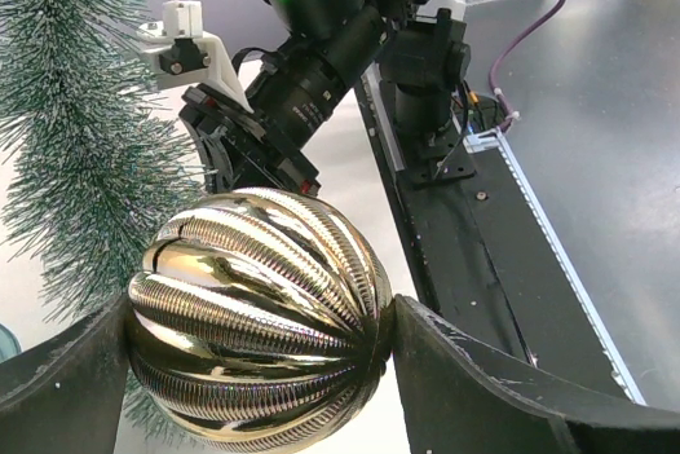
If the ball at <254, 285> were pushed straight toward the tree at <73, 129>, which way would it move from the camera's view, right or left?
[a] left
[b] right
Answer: [a] left
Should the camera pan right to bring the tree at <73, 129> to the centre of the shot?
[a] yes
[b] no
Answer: [b] no
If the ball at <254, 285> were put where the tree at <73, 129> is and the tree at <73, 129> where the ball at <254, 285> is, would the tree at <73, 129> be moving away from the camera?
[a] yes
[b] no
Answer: [b] no
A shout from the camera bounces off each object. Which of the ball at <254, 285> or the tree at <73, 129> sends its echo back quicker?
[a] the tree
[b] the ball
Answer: [b] the ball
